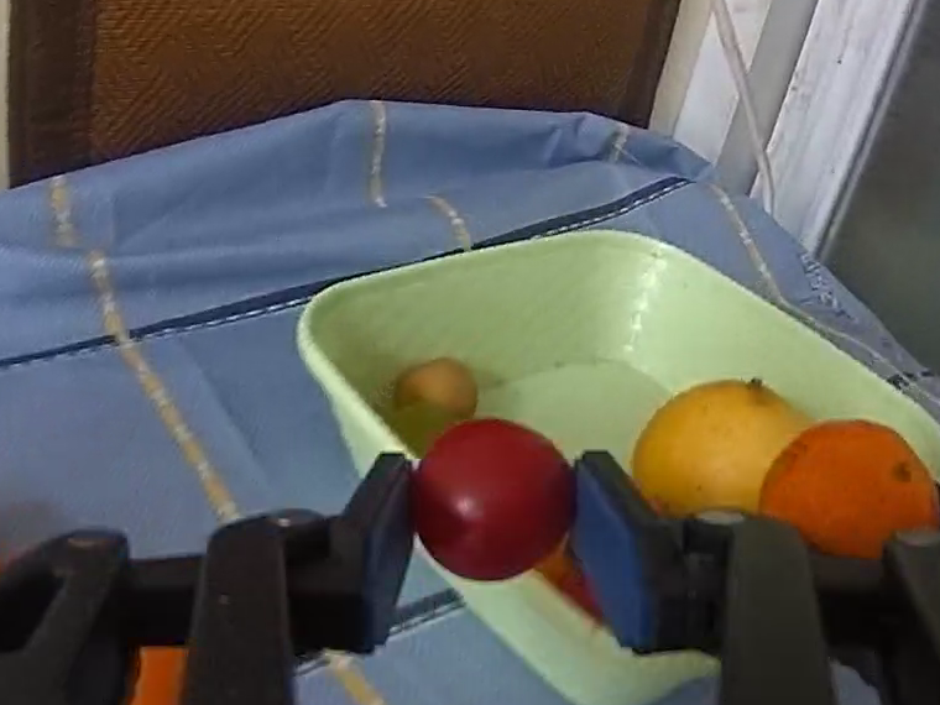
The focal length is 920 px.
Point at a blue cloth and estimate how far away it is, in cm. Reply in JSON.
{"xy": [74, 350], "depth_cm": 31.4}
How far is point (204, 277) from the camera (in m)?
0.354
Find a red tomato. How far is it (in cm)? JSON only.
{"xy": [494, 490], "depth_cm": 13.9}
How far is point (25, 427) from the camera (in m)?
0.271
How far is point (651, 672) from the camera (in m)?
0.199
